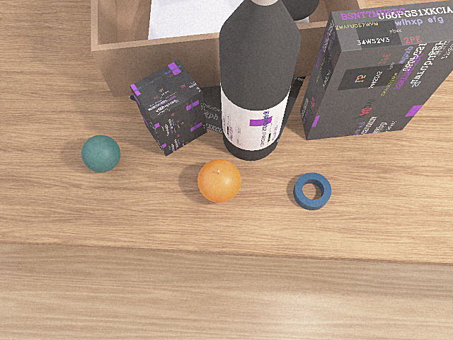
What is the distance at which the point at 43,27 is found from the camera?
736 millimetres

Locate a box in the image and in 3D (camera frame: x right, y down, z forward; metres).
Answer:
(377,69), at (0.179, -0.119, 0.480)

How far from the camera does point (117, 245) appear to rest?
588mm

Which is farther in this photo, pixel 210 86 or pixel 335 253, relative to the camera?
pixel 210 86

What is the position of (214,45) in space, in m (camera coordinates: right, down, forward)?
(-0.017, -0.180, 0.589)

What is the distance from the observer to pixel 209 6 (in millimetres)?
712

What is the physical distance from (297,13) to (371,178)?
272 mm

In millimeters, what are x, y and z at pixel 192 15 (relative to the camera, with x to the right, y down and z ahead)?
(-59, -270, 708)

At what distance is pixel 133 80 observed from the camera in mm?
643

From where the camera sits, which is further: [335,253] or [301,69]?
[301,69]

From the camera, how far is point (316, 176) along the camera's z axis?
604 millimetres

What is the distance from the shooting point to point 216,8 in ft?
2.311

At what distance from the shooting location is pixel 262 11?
377 millimetres

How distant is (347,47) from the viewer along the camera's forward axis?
1.451ft

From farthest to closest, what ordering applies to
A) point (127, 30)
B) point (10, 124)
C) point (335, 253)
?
point (127, 30)
point (10, 124)
point (335, 253)

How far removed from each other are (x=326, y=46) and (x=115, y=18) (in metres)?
0.414

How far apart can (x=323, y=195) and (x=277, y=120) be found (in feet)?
0.450

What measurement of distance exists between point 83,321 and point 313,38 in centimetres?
97.0
